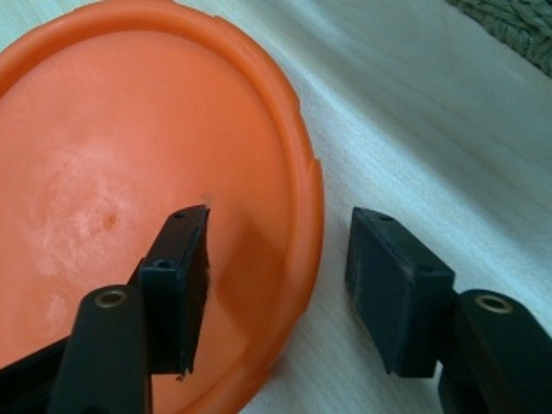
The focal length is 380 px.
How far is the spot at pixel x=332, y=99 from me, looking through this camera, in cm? around 12.6 cm
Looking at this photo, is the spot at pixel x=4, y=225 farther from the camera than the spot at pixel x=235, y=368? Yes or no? yes
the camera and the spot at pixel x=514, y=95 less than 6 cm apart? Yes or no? no
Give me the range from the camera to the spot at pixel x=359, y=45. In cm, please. around 12.8 cm
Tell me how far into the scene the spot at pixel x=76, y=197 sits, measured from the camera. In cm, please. around 12.8 cm
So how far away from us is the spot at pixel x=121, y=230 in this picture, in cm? around 12.4 cm
